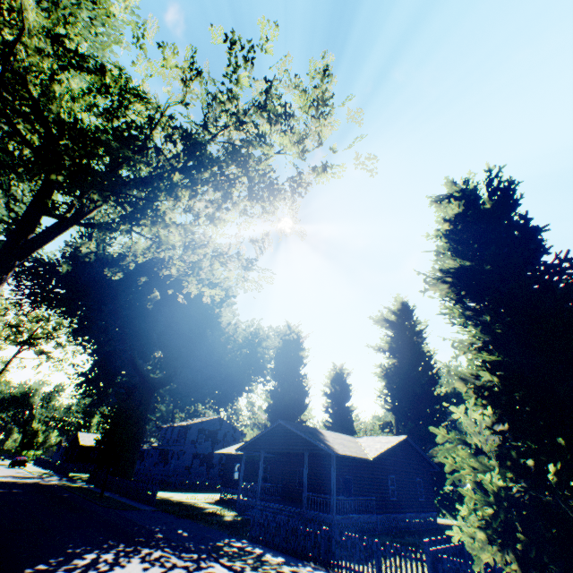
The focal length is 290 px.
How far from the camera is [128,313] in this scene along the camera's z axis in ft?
107

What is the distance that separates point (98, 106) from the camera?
20.6 feet

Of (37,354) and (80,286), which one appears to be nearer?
(80,286)

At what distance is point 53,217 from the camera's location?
7.59 metres

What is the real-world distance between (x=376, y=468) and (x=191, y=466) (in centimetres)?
3336

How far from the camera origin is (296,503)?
23.8 meters

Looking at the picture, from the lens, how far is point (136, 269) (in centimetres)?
3294

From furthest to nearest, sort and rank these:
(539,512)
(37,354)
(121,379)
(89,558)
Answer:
(37,354) → (121,379) → (89,558) → (539,512)

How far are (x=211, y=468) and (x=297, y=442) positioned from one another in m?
32.1

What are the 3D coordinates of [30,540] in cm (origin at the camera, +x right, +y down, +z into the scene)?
(-1050, 1042, 1177)

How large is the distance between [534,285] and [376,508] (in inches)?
789

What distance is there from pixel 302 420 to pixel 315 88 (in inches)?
1359

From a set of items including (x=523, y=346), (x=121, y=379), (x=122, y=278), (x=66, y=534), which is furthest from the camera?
(x=121, y=379)

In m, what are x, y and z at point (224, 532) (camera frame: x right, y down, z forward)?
(-3.55, 14.01, 16.33)

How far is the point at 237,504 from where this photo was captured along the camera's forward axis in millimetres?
23844

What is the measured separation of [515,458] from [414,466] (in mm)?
22222

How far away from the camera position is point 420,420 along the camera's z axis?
1289 inches

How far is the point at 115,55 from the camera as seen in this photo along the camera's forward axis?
17.2 meters

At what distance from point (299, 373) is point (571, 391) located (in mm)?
29446

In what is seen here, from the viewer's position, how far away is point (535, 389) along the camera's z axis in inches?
332

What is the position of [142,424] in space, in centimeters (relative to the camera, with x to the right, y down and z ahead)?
(-1749, 1684, 3488)

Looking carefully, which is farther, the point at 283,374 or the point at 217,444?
the point at 217,444

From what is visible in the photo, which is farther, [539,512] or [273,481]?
[273,481]
